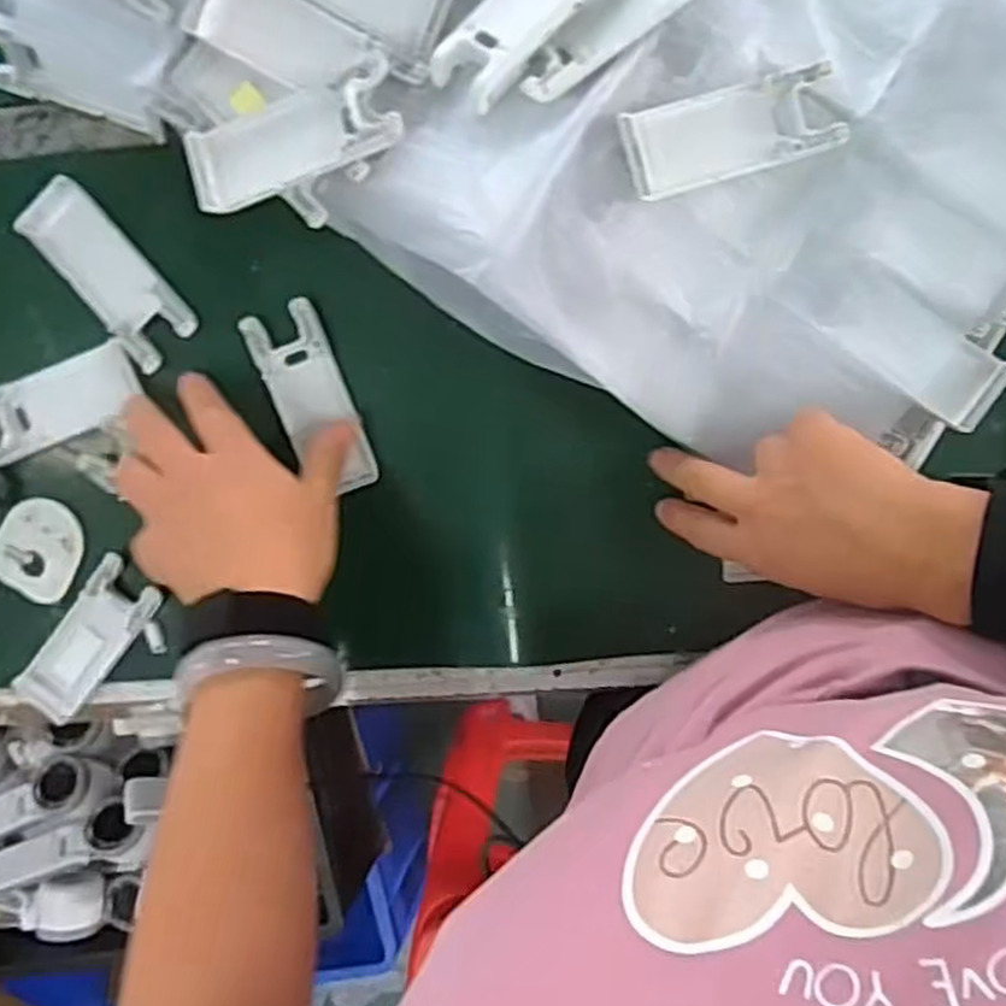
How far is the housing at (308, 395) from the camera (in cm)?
49.4
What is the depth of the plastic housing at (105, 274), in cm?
48.7
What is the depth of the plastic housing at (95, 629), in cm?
53.1
